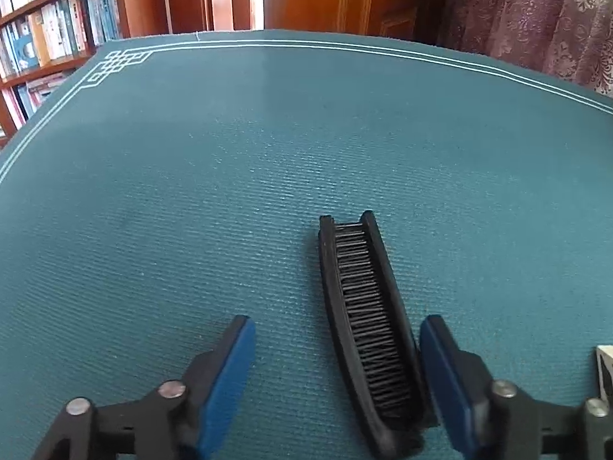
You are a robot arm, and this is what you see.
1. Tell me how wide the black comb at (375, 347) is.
Probably around 2.9 centimeters.
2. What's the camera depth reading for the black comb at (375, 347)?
12.1 centimeters or so.
